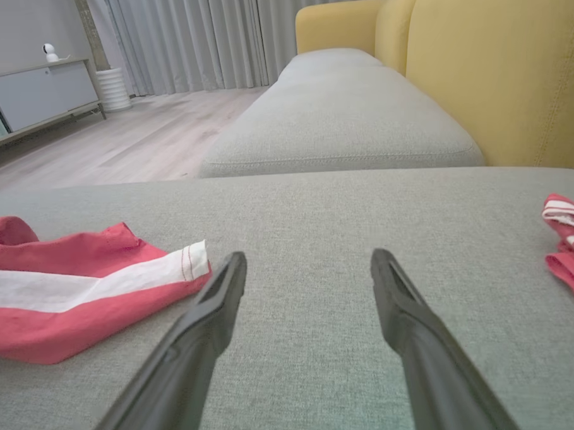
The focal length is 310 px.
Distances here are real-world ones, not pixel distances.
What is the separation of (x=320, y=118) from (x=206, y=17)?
3342mm

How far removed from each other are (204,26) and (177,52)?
16.51 inches

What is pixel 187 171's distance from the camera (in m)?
1.525

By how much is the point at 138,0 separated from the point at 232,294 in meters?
4.189

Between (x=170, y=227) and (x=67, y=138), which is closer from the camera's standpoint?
(x=170, y=227)

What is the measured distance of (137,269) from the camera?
8.48 inches

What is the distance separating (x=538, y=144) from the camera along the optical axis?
18.95 inches

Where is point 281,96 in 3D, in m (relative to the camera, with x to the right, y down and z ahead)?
(-0.013, -0.344, 0.928)

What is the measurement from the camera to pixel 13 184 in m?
1.660

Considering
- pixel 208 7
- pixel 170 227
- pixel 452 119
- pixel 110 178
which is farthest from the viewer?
pixel 208 7

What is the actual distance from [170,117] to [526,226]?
2.757 meters

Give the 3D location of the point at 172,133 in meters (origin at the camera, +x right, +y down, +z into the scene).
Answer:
(-0.774, -0.550, 2.186)

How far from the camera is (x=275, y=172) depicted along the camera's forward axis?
59.1cm

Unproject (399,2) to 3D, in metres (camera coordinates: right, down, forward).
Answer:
(0.525, -0.995, 1.468)

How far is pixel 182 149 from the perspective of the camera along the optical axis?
1.852 m

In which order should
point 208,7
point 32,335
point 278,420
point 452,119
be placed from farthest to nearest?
point 208,7, point 452,119, point 32,335, point 278,420

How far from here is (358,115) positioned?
661 millimetres

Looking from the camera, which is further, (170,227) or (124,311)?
(170,227)

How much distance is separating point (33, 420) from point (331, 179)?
12.97 inches

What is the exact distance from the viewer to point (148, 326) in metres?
0.199

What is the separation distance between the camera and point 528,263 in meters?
0.211

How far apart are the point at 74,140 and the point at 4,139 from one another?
0.410 m

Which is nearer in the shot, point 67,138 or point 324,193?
point 324,193
